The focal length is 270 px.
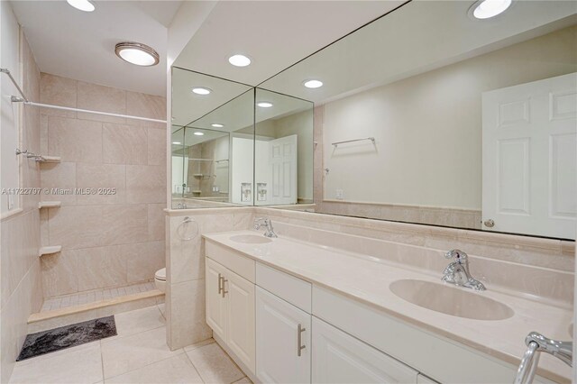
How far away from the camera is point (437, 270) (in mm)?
1204

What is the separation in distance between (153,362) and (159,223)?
6.21ft

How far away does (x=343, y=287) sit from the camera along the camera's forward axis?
40.8 inches

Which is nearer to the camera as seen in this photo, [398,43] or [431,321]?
[431,321]

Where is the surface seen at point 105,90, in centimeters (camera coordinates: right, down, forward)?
(-213, -118, 310)

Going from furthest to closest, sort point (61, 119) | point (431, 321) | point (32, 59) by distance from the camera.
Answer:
point (61, 119)
point (32, 59)
point (431, 321)

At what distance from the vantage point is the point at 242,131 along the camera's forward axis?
9.09 feet

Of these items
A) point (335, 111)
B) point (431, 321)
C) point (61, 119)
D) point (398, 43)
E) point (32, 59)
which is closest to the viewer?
point (431, 321)

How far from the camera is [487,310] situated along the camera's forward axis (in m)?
0.97

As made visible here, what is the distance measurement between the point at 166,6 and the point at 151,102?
181 cm

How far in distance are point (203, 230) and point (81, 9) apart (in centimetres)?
173

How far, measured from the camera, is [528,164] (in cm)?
107

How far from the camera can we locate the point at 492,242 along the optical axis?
108 cm

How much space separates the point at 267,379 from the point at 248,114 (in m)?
2.24

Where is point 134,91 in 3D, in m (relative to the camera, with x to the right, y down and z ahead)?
(-1.88, -1.23, 3.26)

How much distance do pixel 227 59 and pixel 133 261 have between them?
8.74ft

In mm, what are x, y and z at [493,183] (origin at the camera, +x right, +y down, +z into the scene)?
(906, -38, 1179)

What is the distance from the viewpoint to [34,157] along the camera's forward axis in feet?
7.63

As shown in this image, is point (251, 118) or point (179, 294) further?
point (251, 118)

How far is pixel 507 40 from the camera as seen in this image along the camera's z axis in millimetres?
1182

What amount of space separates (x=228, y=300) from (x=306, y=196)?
3.18 ft

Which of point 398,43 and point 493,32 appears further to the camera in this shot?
point 398,43

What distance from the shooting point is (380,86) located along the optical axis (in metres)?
1.69
